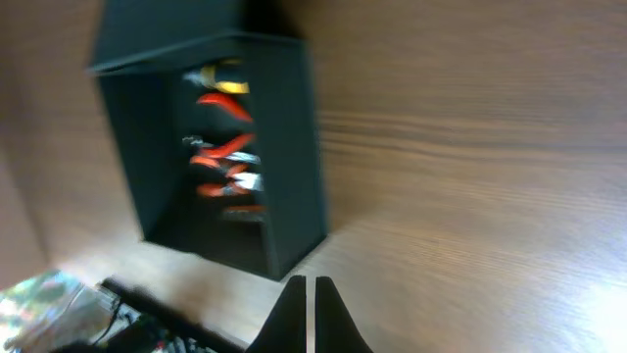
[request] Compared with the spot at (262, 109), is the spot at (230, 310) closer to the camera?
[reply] no
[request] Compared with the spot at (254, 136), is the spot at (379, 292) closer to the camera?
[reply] no
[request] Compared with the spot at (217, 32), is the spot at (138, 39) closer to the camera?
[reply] no
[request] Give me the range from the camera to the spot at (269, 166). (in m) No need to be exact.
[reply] 0.24
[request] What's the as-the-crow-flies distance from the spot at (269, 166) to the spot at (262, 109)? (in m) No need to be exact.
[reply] 0.04
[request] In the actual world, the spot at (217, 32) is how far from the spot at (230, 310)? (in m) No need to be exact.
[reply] 0.38
